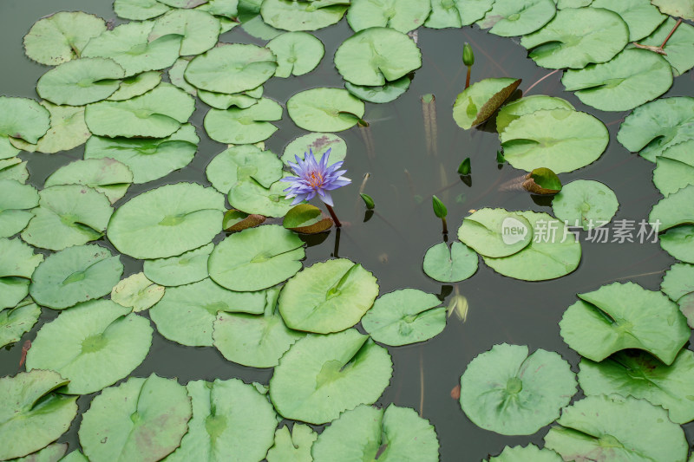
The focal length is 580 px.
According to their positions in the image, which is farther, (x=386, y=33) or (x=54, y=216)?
(x=386, y=33)

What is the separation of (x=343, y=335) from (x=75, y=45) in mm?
3287

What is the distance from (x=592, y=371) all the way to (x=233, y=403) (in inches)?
63.6

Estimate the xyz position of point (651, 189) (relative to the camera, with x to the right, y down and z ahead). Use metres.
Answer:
(1.72, -0.24, 3.26)

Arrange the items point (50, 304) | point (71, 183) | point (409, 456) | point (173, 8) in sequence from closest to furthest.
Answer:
point (409, 456) < point (50, 304) < point (71, 183) < point (173, 8)

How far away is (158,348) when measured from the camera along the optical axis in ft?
9.47

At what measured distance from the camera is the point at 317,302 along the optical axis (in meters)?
2.88

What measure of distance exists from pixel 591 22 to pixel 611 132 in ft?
3.11

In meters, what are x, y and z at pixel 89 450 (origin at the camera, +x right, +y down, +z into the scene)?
(-1.11, 0.95, 2.49)

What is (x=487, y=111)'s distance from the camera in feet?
11.8

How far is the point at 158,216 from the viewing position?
10.8 feet

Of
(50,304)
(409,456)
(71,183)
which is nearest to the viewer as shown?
(409,456)

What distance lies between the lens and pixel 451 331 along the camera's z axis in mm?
2816

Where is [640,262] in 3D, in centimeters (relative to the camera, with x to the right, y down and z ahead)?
(152, 16, 299)

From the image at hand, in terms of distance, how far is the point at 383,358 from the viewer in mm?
2686

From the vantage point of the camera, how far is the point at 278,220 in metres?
3.30

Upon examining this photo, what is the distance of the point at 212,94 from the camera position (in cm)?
398

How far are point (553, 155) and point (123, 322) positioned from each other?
2542 millimetres

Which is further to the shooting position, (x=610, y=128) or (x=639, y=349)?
(x=610, y=128)

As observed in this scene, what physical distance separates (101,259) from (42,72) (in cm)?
199

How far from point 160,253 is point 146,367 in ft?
2.08

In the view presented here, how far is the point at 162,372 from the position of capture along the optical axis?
2.82 metres
